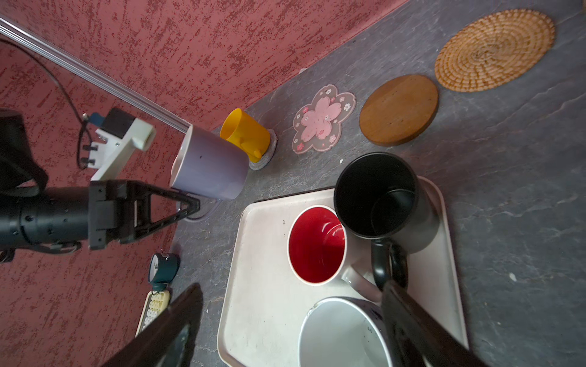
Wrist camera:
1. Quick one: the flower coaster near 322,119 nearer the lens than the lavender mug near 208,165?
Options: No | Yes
No
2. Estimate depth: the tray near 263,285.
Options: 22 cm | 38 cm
38 cm
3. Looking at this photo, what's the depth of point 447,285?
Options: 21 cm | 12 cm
21 cm
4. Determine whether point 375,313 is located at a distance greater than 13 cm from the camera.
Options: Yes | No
Yes
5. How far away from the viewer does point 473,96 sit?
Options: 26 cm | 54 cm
26 cm
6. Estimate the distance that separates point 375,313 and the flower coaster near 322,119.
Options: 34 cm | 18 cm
34 cm
